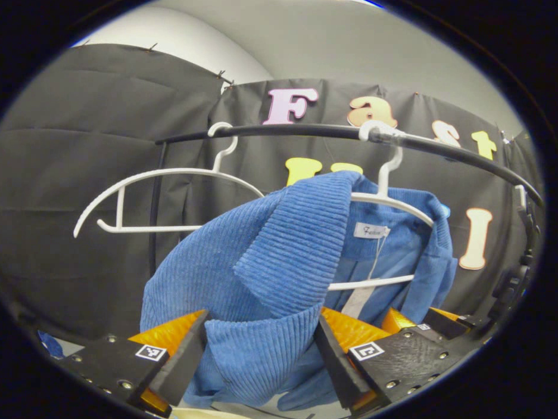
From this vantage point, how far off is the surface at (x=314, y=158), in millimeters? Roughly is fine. 825 mm
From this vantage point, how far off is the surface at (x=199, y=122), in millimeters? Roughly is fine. 962 mm
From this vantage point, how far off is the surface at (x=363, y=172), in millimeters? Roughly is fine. 741 mm
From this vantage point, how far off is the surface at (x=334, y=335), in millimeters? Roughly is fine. 90 mm
